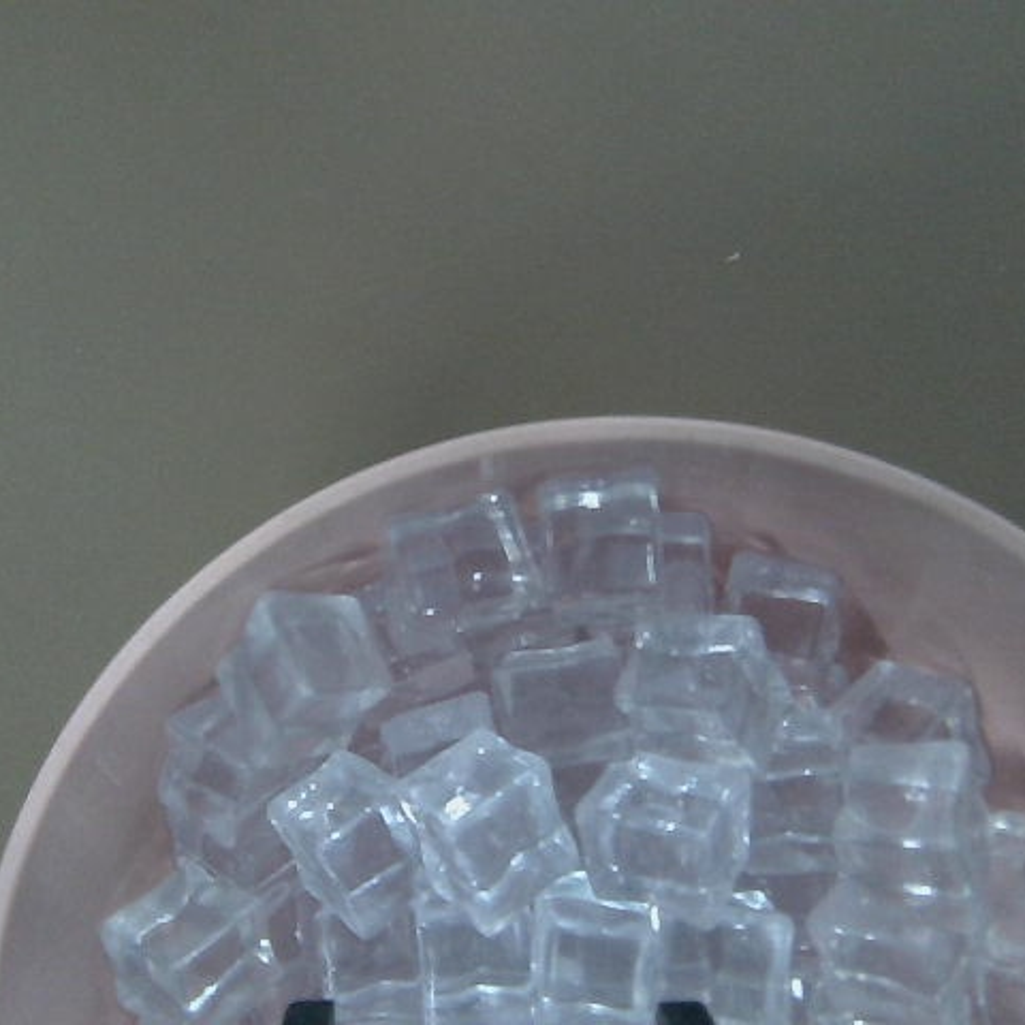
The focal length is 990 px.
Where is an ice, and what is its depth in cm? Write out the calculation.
Location: (479, 801)
Opposite edges: (441, 755), (534, 893)
Size in pixels = sqrt((534 - 441)^2 + (893 - 755)^2) = 166 px
Physical size: about 2.8 cm
Distance from the camera = focal length * physical size / size in pixels = 990 * 2.8 / 166 = 16.7 cm
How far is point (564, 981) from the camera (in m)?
0.174
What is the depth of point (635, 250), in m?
0.240
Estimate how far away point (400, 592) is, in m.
0.171
